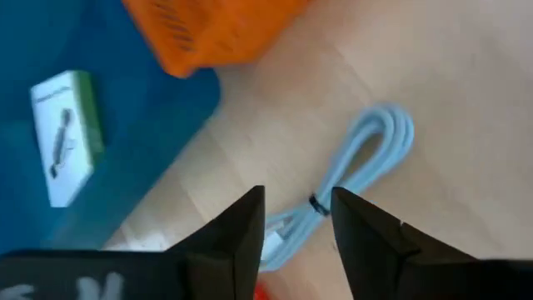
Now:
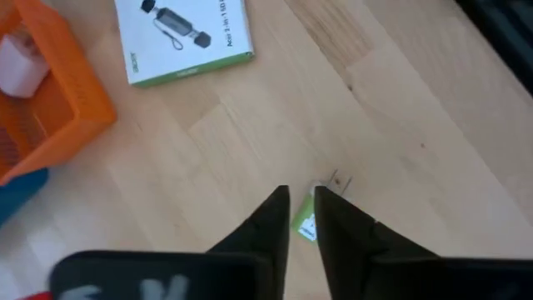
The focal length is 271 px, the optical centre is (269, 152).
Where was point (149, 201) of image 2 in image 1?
[466, 101]
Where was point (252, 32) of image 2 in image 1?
out of view
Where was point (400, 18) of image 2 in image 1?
out of view
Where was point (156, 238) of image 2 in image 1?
[490, 186]
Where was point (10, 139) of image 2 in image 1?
[175, 12]
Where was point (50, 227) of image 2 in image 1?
[231, 181]
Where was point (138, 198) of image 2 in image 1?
[433, 100]
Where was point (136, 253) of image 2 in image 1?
on the gripper
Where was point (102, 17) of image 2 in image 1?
out of view
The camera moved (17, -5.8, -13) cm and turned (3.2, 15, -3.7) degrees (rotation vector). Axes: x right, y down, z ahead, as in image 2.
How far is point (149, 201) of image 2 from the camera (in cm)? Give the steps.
Match in image 1: (466, 101)
Lens distortion: small
Corrected for the turn = (466, 101) rotated by (-3.2, -15, 3.7) degrees = (374, 131)
Shift in x = 374 - 149 = 225 px
Pixels from centre = 374 - 269 = 105 px
Depth = (focal length * move right - pixels from centre * move ahead) / shift = (271 * 17 - 105 * (-13)) / 225 = (4607 - (-1365)) / 225 = 5972 / 225 = 26.5 cm
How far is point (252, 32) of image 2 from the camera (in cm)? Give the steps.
Match in image 1: out of view, so can't triangulate
Depth by eye ~ 23.1 cm
